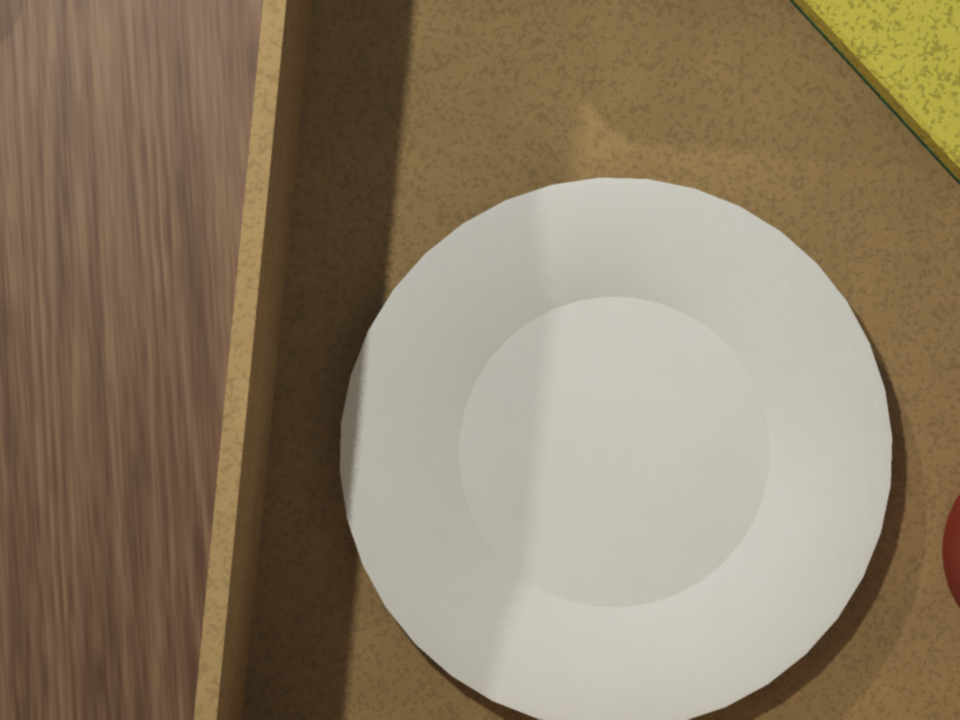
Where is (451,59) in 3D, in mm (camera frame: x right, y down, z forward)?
(-10, -109, 1004)

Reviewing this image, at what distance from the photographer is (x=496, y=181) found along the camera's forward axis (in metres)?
1.006

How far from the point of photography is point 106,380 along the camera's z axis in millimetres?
1010

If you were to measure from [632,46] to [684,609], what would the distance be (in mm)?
204

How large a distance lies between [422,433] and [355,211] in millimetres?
84

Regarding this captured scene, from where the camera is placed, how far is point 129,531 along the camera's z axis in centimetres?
101.2

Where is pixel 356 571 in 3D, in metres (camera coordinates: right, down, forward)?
(-0.045, 0.077, 1.009)

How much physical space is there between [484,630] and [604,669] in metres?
0.045

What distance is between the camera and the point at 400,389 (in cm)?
99.5

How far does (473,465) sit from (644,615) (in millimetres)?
82

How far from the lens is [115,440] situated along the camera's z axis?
1011 mm

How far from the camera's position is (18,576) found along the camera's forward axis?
1.012 m

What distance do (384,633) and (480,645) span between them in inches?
1.47

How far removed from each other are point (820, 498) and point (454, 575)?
134 mm

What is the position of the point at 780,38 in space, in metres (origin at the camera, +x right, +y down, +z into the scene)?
(0.109, -0.116, 1.004)

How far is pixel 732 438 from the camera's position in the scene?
3.293 feet

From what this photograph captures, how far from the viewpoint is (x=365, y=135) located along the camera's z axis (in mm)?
1005

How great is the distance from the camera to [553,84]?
100.5cm
